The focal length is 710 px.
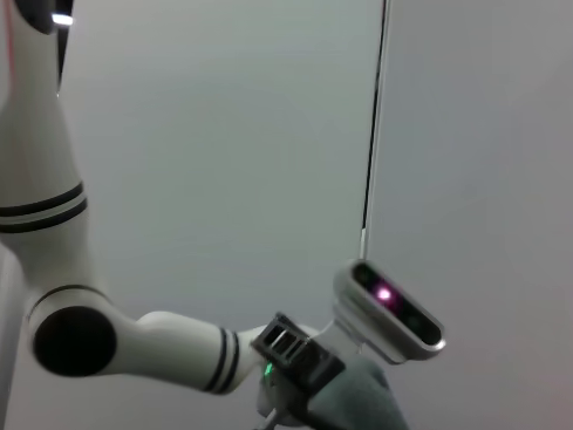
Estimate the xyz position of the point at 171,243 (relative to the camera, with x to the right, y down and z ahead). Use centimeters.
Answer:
(-13.2, 3.2, 81.4)

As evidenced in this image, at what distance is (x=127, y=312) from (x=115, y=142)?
0.654 feet

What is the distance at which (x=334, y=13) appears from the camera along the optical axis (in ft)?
2.779

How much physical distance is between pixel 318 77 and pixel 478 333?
34.8cm

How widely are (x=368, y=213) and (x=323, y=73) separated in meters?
0.176

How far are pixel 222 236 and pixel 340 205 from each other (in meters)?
0.141

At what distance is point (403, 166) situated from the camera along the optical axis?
0.828 metres

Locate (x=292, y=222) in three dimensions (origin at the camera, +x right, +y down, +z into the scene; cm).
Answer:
(0.7, 0.8, 81.8)

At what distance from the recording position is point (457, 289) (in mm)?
813

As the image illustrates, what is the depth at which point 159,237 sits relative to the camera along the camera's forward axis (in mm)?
815

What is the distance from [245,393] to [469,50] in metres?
0.474

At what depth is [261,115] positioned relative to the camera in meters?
0.836

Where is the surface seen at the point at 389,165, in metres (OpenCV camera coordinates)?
(0.120, -0.058, 0.828)

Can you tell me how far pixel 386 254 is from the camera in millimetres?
815

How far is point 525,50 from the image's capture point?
0.846 meters

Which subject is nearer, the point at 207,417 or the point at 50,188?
the point at 50,188

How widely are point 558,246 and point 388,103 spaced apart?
0.255 metres

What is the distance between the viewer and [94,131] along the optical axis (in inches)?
32.96

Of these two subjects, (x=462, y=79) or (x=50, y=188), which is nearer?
(x=50, y=188)

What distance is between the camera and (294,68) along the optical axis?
84.1 cm

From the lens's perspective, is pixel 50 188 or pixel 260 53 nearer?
pixel 50 188
